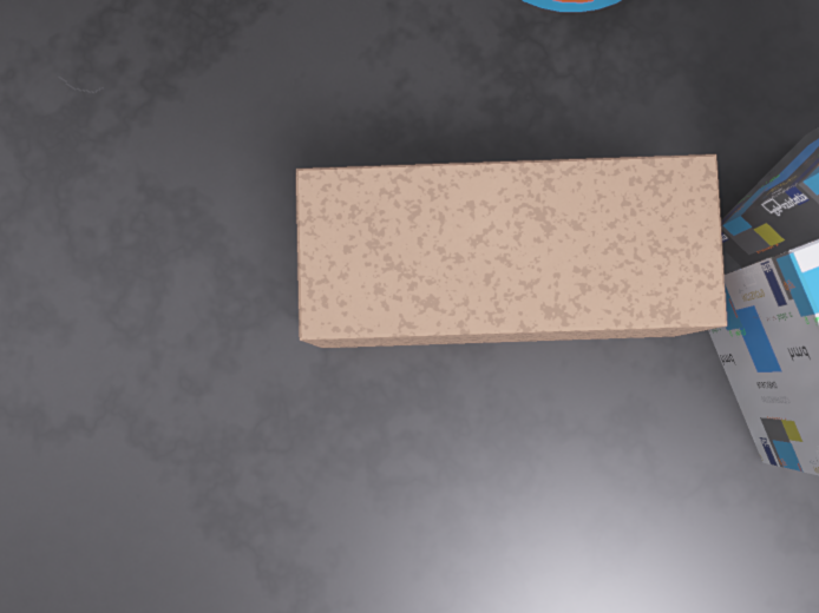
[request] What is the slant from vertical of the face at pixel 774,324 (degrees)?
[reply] 0
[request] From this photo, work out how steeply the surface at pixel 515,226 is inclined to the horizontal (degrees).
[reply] 0
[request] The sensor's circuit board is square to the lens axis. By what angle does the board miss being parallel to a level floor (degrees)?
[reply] 6
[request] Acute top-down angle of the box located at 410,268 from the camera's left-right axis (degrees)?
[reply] 2
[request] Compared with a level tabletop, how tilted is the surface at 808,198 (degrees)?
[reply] 90
